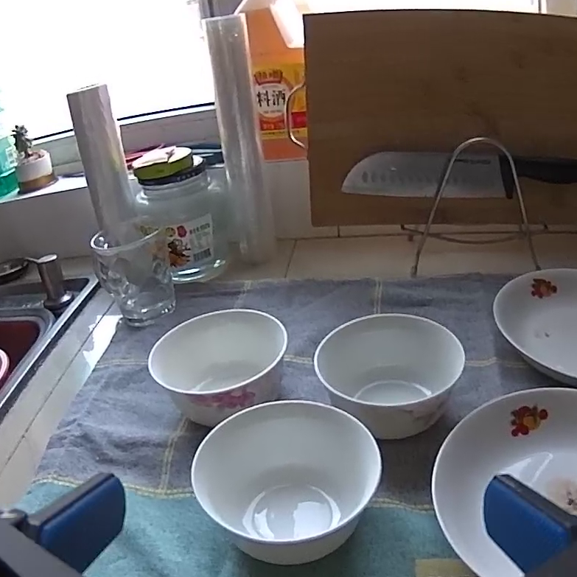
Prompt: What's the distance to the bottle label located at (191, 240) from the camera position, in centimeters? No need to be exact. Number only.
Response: 62

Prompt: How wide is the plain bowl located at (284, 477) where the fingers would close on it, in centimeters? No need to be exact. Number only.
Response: 11

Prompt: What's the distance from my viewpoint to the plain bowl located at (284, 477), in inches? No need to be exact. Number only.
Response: 14

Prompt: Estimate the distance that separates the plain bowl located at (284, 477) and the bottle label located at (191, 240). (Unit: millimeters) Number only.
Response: 356

